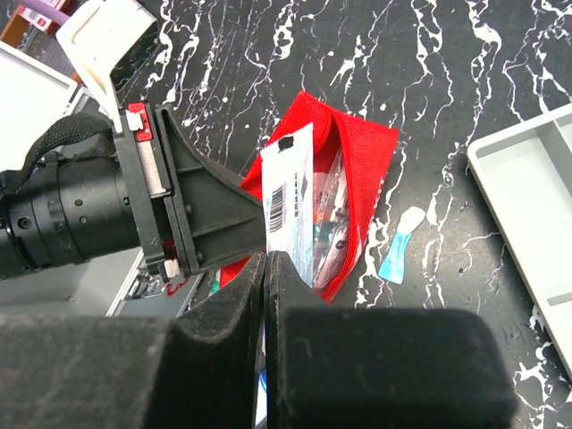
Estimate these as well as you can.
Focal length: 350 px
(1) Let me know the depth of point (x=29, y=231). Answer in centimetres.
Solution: about 17.5 centimetres
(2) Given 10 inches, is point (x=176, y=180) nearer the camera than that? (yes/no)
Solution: yes
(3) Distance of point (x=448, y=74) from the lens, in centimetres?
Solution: about 35.5 centimetres
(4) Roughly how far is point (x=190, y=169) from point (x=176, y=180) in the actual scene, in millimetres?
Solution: about 13 millimetres
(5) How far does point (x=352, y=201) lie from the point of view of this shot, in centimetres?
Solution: about 22.0 centimetres
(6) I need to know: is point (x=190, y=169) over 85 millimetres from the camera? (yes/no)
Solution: yes
